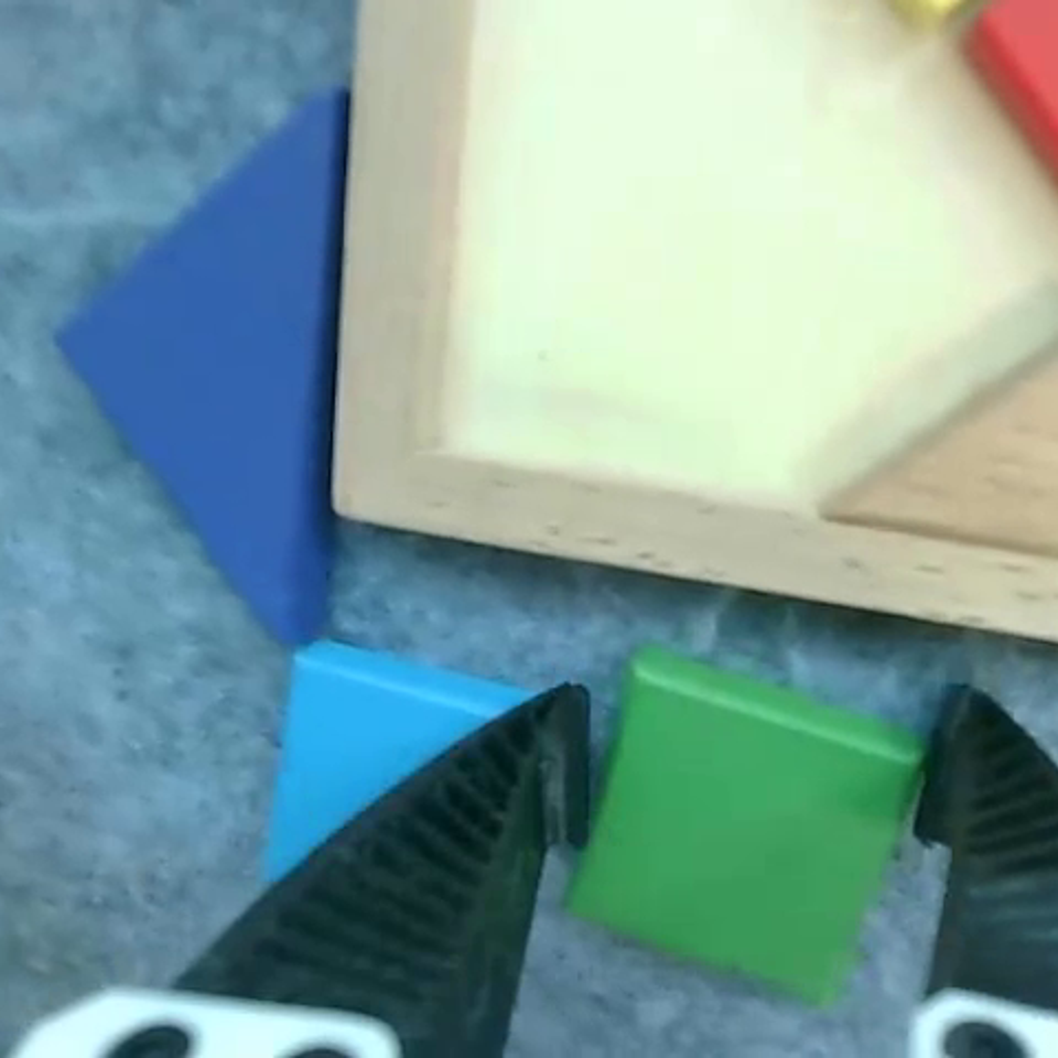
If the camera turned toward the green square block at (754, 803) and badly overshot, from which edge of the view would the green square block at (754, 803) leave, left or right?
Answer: Left
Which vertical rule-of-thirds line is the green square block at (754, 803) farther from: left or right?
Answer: Left
